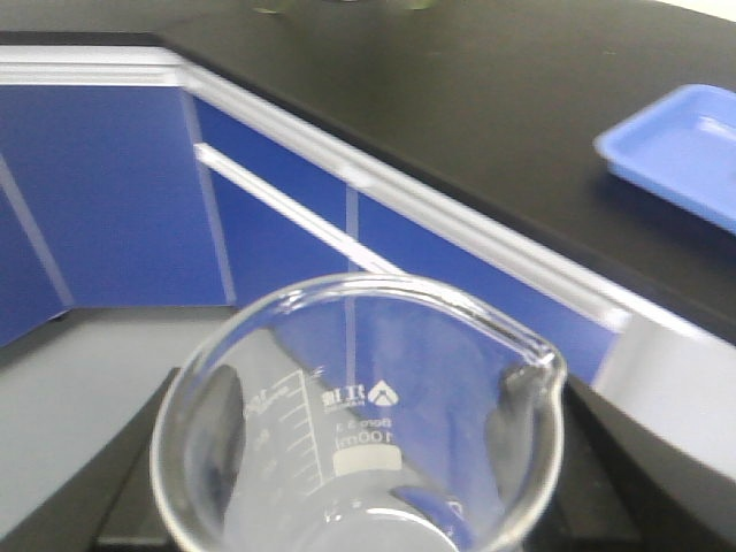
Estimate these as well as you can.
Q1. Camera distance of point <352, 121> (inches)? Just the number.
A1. 28.3

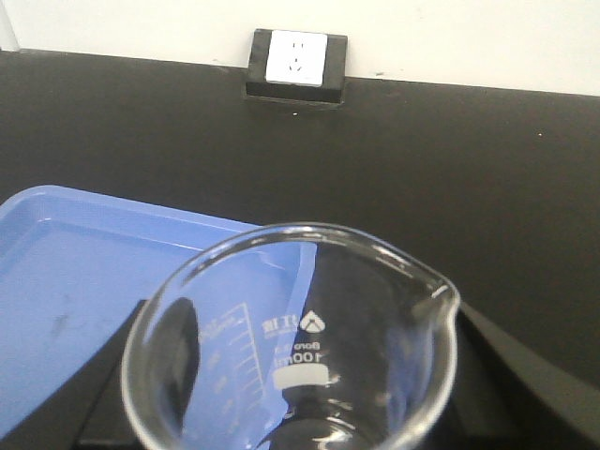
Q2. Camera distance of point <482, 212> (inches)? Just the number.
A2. 21.1

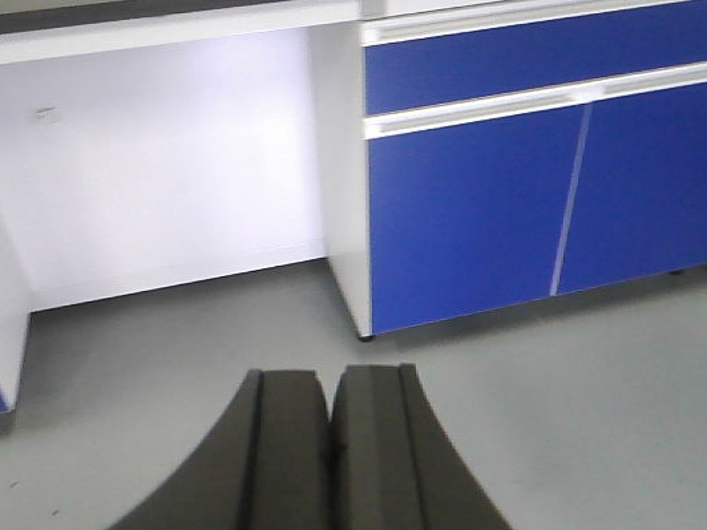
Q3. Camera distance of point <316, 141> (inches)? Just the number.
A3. 53.2

